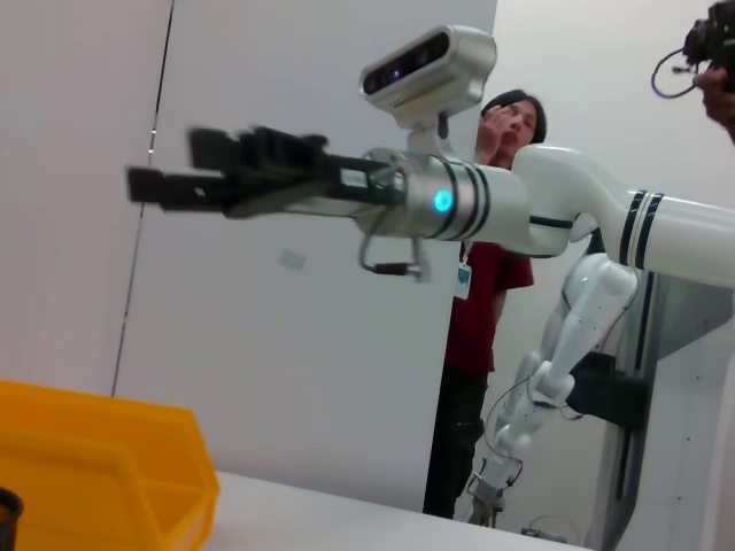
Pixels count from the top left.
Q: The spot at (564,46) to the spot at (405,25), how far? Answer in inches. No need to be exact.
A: ~73 inches
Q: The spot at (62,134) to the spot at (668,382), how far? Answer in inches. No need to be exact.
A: ~72 inches
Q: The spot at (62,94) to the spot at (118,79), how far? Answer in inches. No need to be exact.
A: ~4 inches
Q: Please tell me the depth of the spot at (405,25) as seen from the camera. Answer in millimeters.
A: ~850 millimeters
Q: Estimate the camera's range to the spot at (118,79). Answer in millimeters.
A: ~783 millimeters
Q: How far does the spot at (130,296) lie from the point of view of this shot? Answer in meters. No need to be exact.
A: ~0.87 meters
